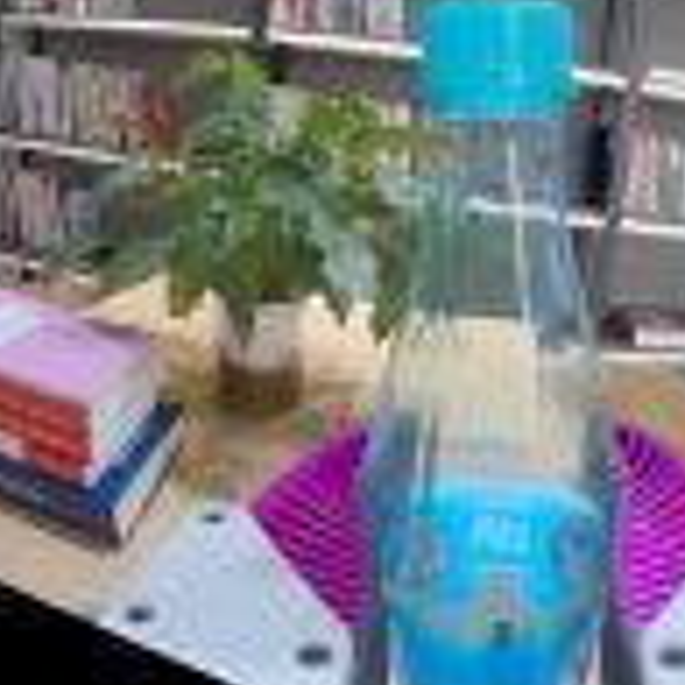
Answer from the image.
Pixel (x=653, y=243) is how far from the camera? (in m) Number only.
1.946
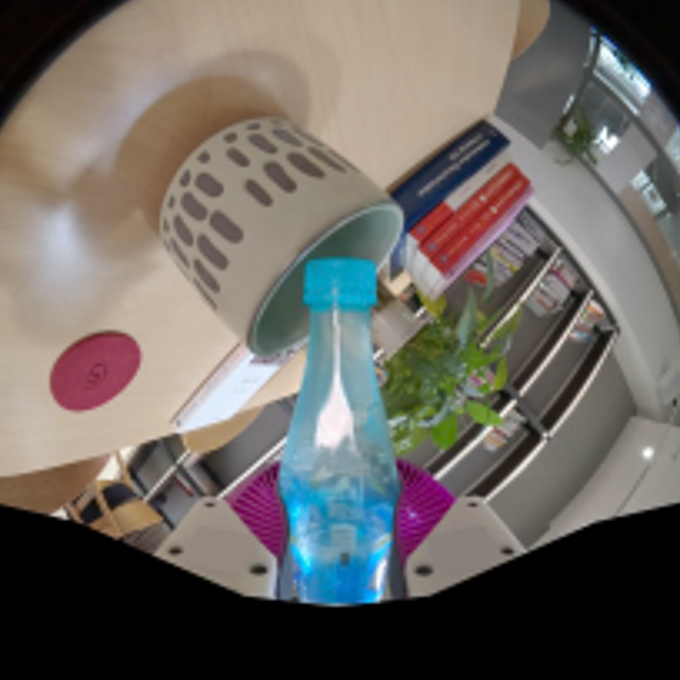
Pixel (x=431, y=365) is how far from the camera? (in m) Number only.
0.424
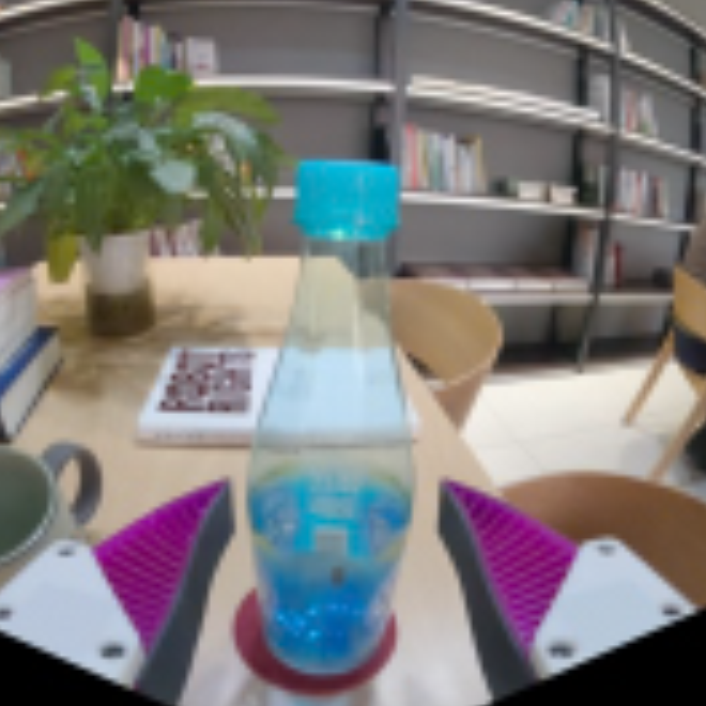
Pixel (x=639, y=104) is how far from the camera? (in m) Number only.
1.816
